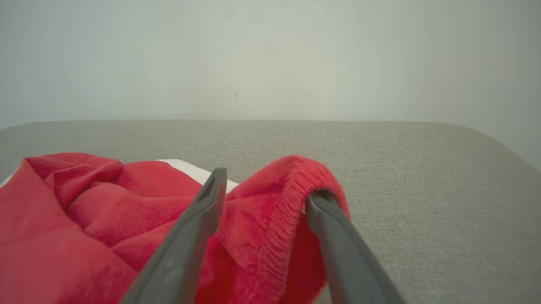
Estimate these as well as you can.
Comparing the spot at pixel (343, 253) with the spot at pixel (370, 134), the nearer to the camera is the spot at pixel (343, 253).
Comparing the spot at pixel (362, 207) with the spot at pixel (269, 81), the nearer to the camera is the spot at pixel (362, 207).
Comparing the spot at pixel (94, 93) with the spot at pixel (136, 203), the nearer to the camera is the spot at pixel (136, 203).
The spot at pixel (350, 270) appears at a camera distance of 6.3cm.
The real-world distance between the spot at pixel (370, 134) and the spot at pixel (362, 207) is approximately 16.8cm.
